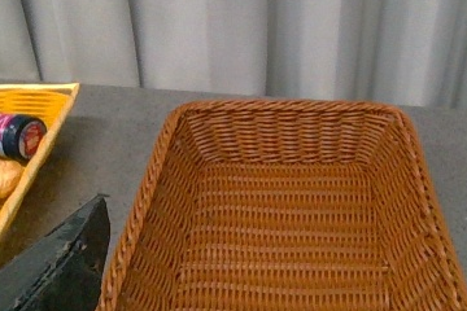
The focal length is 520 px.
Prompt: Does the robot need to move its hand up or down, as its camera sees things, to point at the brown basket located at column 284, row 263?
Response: Down.

